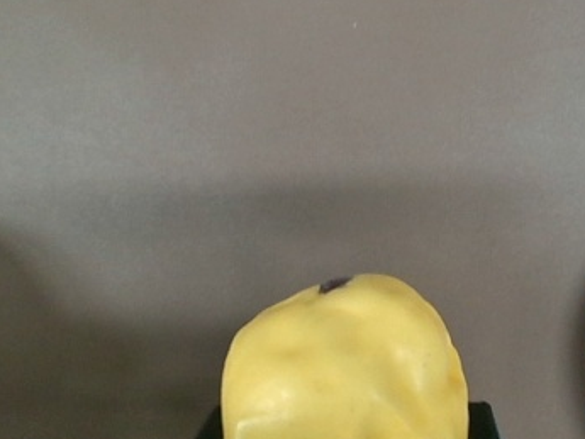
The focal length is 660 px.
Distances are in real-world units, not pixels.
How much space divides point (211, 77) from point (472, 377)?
206 mm

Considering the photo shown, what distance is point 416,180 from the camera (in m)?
0.324

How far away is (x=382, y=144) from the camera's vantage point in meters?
0.328

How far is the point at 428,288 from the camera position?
1.071ft

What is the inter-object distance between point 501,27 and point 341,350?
23.1cm

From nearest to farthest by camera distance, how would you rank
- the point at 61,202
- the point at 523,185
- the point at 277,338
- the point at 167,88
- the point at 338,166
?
the point at 277,338, the point at 523,185, the point at 338,166, the point at 167,88, the point at 61,202

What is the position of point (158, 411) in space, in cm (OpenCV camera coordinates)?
(-7.2, 10.5, 37.9)

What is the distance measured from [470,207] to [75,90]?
0.224 meters

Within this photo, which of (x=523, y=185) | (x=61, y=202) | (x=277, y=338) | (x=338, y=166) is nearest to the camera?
(x=277, y=338)

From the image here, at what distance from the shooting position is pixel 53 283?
1.290ft

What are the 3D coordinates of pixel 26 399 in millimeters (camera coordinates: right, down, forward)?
(-150, 103, 405)

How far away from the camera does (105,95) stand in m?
0.373

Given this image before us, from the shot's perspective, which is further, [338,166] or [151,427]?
[151,427]

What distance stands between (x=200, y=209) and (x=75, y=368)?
0.119 metres

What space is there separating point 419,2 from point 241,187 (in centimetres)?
13.2

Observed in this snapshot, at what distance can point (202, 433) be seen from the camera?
0.485ft

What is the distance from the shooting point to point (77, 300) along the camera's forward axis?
389 mm

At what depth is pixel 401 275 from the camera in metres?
0.330

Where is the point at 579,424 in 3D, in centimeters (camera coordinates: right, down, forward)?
(14.0, 10.1, 30.8)

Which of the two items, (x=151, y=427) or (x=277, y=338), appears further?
(x=151, y=427)

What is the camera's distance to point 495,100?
30.9 centimetres

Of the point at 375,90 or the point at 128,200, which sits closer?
the point at 375,90
